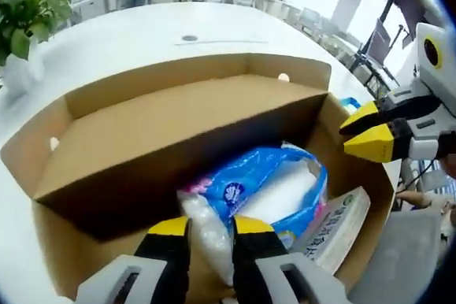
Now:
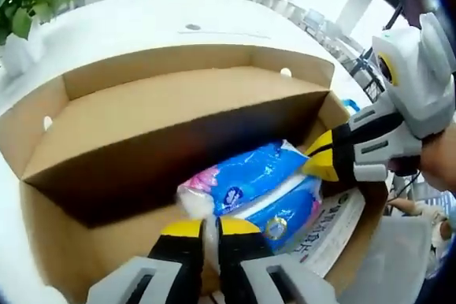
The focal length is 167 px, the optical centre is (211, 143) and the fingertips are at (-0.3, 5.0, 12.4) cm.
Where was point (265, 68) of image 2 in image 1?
[263, 75]
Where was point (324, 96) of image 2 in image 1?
[323, 99]
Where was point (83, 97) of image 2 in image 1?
[87, 115]
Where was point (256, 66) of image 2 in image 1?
[254, 74]
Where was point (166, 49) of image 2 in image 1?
[165, 63]
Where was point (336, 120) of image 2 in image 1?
[337, 120]
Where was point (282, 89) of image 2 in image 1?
[281, 96]
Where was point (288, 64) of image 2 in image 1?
[285, 69]
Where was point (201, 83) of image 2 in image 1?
[200, 96]
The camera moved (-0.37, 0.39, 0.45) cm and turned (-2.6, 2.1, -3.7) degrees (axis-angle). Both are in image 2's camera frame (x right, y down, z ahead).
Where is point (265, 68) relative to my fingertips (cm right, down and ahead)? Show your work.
In image 1: (263, 75)
Lens distortion: too large to triangulate
Estimated depth ≈ 24.1 cm
Right of the camera ≈ 8.6 cm
Down from the camera ≈ -12.1 cm
Offset = (right, down, depth) − fingertips = (8.6, -12.1, 24.1) − (-0.3, 5.0, 12.4) = (8.9, -17.1, 11.7) cm
Between the fingers? no
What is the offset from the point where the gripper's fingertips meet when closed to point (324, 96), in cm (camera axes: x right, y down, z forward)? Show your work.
In image 1: (323, 99)
Lens distortion: too large to triangulate
Estimated depth ≈ 15.7 cm
Right of the camera ≈ 13.1 cm
Down from the camera ≈ -5.5 cm
Offset = (right, down, depth) − fingertips = (13.1, -5.5, 15.7) − (-0.3, 5.0, 12.4) = (13.4, -10.5, 3.3) cm
Between the fingers? no
